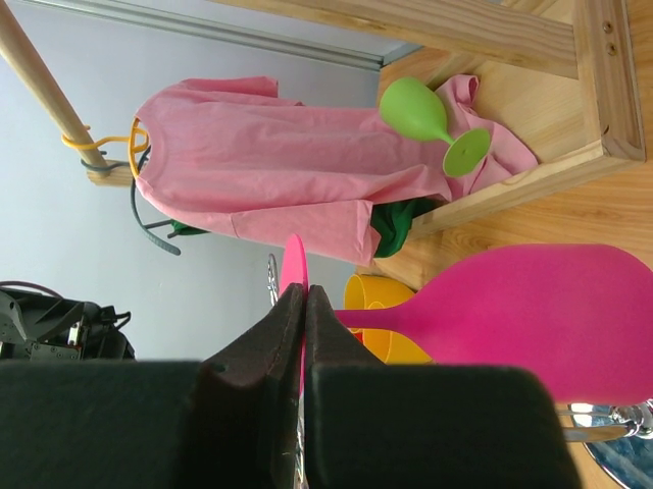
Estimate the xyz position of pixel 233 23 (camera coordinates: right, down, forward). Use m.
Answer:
(-0.198, -0.478, 0.862)

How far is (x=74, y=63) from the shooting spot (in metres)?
0.82

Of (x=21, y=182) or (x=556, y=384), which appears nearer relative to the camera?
(x=556, y=384)

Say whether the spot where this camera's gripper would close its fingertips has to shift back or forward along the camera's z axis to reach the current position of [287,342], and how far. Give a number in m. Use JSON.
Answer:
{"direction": "back", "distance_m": 0.060}

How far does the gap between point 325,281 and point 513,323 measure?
0.92m

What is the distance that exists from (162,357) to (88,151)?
23.21 inches

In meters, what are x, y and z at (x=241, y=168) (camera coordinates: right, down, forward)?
(-0.116, -0.103, 0.559)

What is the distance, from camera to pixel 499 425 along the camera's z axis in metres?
0.03

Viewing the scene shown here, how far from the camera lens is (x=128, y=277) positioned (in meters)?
0.94

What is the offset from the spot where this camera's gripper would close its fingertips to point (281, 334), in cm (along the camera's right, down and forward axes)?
(-0.4, 0.2, -5.5)

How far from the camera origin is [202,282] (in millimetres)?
989

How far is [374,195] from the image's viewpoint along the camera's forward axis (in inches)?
21.56

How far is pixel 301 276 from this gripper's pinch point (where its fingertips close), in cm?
0.7

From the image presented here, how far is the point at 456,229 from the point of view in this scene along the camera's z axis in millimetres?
623

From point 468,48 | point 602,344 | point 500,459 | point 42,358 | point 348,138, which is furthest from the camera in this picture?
point 348,138

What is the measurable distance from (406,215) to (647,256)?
1.142 ft

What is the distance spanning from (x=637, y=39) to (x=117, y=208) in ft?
3.08

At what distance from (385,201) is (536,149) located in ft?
0.65

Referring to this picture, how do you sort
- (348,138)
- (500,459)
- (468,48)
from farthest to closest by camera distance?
(348,138) → (468,48) → (500,459)

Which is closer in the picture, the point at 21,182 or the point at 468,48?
the point at 468,48

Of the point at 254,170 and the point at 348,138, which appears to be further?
the point at 348,138

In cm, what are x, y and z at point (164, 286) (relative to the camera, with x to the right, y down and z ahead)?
(-38.7, 11.0, 96.5)

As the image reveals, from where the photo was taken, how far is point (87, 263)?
0.91 m

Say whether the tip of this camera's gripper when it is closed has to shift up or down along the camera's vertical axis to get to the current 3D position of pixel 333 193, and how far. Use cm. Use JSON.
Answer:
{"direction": "up", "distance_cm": 8.5}

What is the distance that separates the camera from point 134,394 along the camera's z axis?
0.03 meters

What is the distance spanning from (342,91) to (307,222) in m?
0.59

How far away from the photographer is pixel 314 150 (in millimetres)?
673
